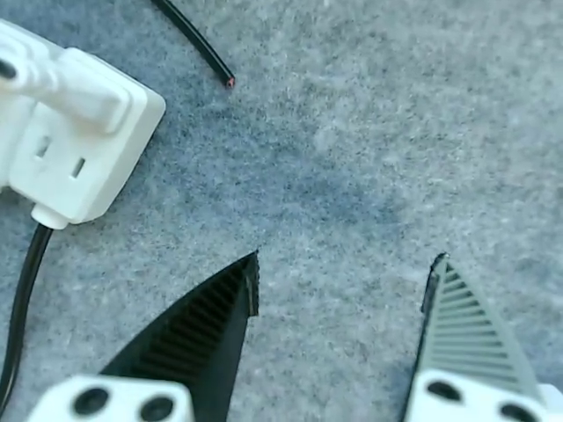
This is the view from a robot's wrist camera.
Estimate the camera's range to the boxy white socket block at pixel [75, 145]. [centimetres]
~15.8 cm
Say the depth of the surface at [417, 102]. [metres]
~0.166 m
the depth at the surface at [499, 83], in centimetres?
~16.6 cm
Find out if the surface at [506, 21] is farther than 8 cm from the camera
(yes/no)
Yes
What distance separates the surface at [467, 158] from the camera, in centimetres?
~16.7 cm
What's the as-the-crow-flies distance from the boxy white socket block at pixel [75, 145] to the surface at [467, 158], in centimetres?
~16.0 cm
